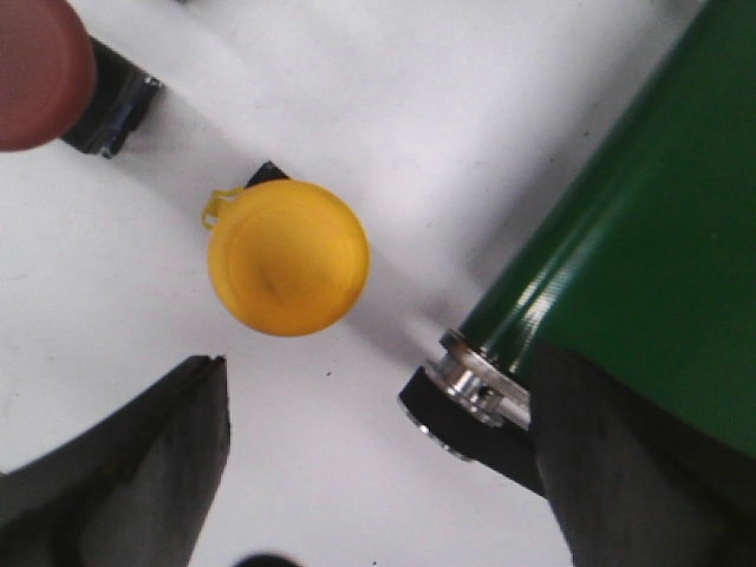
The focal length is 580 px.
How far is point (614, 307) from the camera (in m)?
0.16
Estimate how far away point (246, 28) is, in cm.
19.7
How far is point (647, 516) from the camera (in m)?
0.08
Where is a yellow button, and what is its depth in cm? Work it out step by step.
Pixel: (289, 253)
Opposite edges: (209, 266), (368, 249)
Size in pixels = √((368 − 209)² + (266 − 249)²) = 160 px
Actual size ≈ 3.8 cm
Depth = focal length × actual size ÷ size in pixels = 580 × 3.8 ÷ 160 = 13.8 cm
